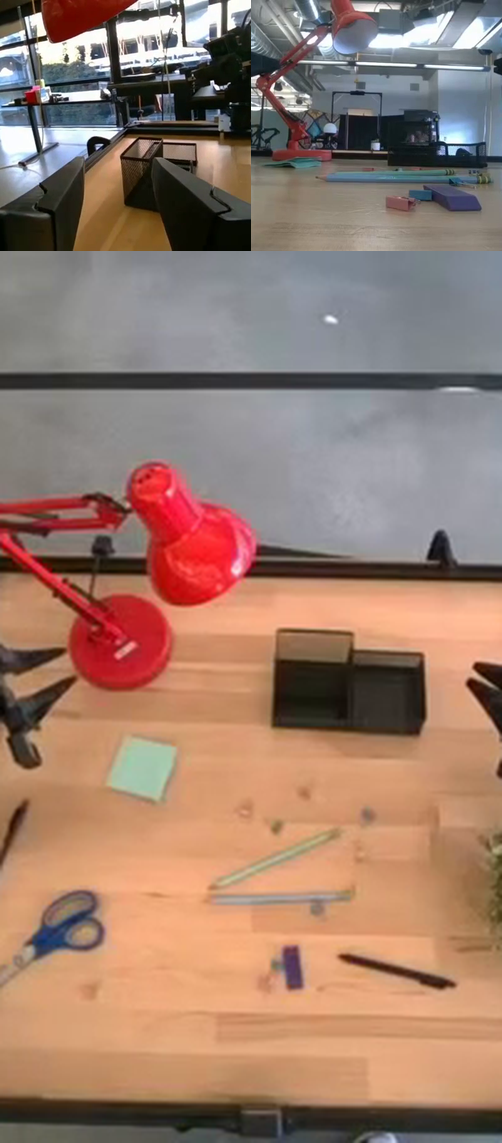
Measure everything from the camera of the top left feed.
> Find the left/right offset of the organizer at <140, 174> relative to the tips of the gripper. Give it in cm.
right by 6.2 cm
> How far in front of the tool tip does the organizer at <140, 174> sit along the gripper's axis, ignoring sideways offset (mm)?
about 250 mm
